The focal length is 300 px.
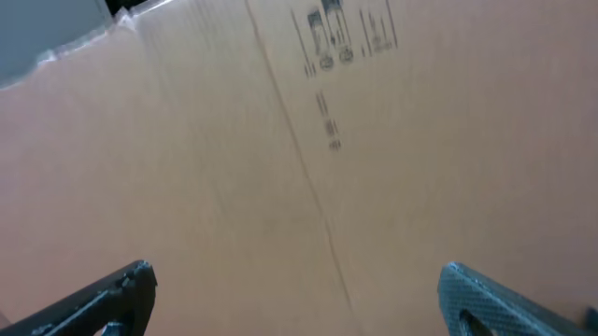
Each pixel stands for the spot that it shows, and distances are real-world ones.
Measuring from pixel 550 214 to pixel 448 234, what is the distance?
0.411 feet

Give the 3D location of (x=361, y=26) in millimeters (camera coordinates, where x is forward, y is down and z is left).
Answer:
(346, -161, -74)

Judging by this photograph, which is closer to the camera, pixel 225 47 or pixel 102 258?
pixel 225 47

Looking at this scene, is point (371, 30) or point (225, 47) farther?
point (225, 47)

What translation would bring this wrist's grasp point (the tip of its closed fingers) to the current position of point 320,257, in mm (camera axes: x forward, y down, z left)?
(370, 104, -37)

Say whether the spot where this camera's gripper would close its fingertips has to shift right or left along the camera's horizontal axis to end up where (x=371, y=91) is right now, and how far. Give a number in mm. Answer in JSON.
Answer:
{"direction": "right", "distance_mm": 91}

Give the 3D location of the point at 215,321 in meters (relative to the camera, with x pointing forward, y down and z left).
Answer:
(0.559, 0.288, 0.150)

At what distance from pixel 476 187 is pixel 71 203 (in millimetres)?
636

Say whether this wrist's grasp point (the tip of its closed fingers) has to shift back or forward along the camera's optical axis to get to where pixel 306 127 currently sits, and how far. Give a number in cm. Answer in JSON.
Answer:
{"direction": "forward", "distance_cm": 30.1}

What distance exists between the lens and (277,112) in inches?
15.57

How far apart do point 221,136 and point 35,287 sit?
566 mm

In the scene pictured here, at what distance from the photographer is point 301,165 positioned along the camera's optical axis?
0.42 metres

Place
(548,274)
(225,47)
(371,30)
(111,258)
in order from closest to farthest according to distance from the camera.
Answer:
(371,30), (225,47), (548,274), (111,258)

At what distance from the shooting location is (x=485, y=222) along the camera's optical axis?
0.40 metres

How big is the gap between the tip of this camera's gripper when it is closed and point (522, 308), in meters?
0.06

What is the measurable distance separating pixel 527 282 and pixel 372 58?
378 millimetres

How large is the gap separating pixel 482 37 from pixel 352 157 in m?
0.20

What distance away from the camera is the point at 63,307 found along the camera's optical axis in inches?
2.47

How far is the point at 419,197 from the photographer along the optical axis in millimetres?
404

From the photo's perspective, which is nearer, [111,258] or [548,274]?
[548,274]

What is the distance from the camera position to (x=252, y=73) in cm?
38.3

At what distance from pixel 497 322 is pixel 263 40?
36.4 centimetres

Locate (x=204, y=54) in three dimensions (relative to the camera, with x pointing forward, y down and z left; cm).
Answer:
(38.4, -14.3, 11.7)

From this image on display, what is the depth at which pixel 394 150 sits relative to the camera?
1.275 feet

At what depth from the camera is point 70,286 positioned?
0.60 m

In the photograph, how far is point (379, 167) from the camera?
39.9 cm

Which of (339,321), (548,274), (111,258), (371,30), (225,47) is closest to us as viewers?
(371,30)
